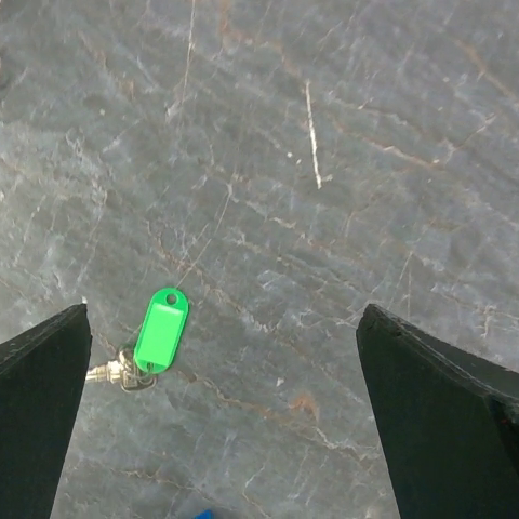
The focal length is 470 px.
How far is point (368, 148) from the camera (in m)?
0.302
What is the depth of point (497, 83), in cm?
32.7
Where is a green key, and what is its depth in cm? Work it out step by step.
Pixel: (168, 308)
Edge pixels: (148, 372), (174, 288)
Size in pixels = sqrt((174 - 148)^2 + (372 - 288)^2) = 88 px
True size ≈ 4.9 cm
Distance = focal length * true size / size in pixels = 470 * 4.9 / 88 = 26.2 cm
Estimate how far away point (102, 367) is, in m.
0.258
